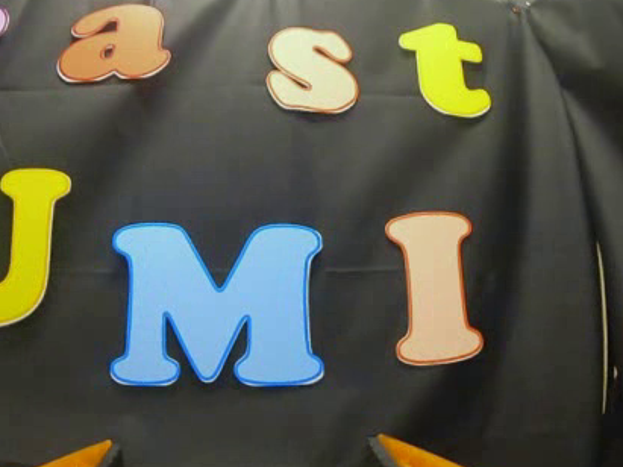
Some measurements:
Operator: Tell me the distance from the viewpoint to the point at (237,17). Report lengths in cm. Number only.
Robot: 94.3
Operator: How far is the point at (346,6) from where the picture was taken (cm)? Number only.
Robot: 100.6
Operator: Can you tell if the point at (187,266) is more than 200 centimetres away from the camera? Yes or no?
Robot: no
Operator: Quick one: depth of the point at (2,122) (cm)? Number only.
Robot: 74.9
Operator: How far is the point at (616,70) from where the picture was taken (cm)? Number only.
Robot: 79.2
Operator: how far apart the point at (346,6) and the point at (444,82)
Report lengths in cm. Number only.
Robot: 30.2
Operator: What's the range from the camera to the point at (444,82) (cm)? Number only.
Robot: 96.5
